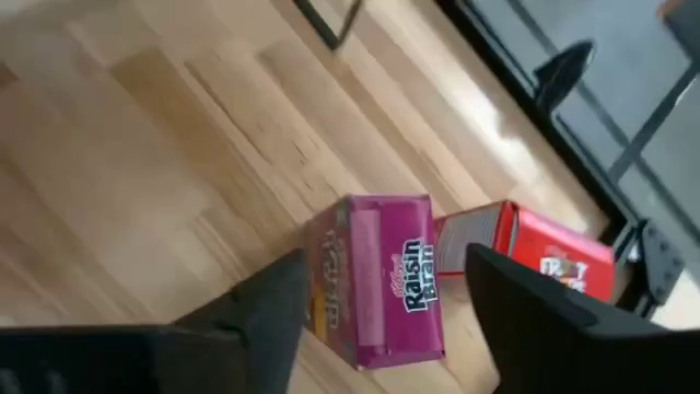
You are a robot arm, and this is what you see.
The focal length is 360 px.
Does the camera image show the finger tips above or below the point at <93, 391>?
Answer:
The finger tips appear above the point at <93, 391> in the camera image.
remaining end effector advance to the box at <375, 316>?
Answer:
2.3 cm more.
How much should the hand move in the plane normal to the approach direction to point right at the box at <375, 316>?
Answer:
Shift 0.2 cm to the left and 4.0 cm down.
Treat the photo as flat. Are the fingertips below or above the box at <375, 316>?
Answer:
The fingertips appear above the box at <375, 316> in the photo.
